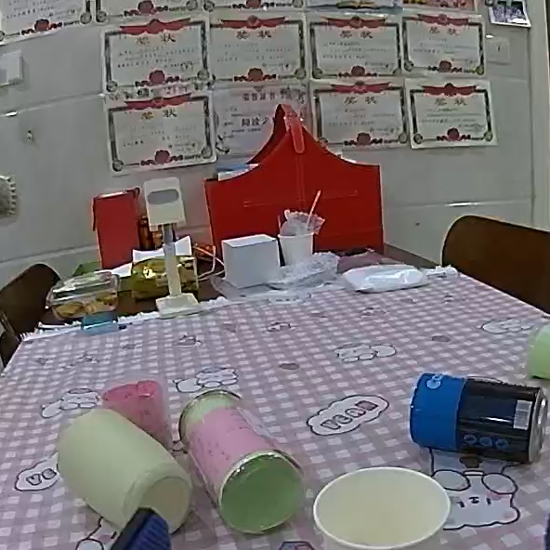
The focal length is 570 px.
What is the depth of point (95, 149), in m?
1.28
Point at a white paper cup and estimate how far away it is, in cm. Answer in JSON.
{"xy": [378, 521], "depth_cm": 33.0}
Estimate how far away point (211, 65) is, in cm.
130.7
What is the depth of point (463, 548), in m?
0.39
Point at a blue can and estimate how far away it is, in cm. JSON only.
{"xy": [481, 416], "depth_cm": 46.8}
